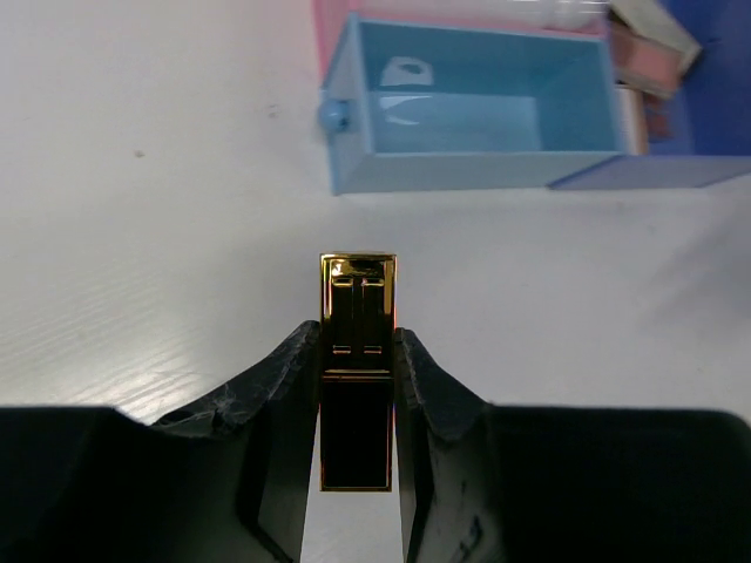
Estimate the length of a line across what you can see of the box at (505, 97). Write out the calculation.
True size ≈ 18.1 cm
Edge pixels: (321, 104), (615, 94)
Size in pixels = √((615 − 321)² + (104 − 94)²) = 294 px
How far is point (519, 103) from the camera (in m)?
0.342
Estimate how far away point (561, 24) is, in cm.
27.1
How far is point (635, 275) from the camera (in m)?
0.366
